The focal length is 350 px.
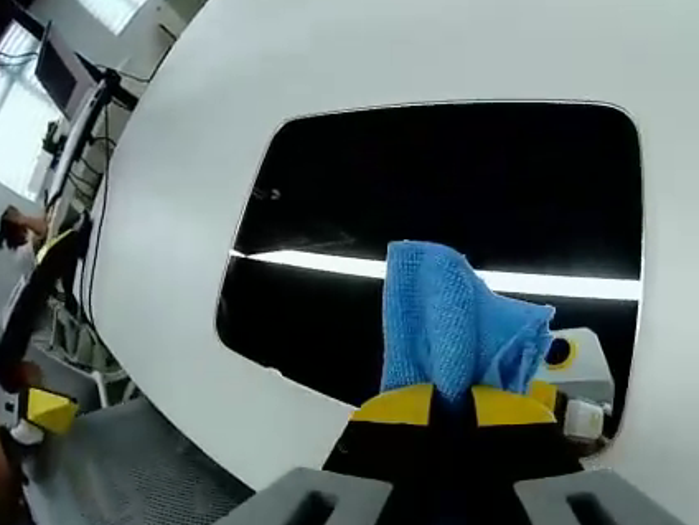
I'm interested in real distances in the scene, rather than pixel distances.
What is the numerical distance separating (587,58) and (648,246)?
0.370 ft

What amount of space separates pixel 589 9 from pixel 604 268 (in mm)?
177

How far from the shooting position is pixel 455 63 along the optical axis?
17.5 cm

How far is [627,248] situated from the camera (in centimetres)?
10.0

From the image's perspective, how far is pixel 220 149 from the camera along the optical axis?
0.286 metres

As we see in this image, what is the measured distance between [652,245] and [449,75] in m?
0.145

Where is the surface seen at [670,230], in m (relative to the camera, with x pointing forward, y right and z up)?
(0.095, 0.127, 0.010)

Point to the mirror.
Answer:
[447, 185]

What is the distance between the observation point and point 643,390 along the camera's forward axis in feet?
0.289

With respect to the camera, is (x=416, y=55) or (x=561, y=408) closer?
(x=561, y=408)

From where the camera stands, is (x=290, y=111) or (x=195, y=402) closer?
(x=195, y=402)

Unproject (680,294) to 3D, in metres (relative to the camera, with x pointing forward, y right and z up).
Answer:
(0.088, 0.124, -0.017)

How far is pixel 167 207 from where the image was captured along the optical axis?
12.43 inches

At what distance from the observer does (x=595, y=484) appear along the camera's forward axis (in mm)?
47

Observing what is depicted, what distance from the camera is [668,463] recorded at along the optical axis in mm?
73

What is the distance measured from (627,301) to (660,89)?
0.382 ft

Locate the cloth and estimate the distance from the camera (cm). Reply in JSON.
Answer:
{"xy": [454, 321], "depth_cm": 10.5}

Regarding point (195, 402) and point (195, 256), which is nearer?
point (195, 402)

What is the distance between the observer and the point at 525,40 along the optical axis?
15.5cm
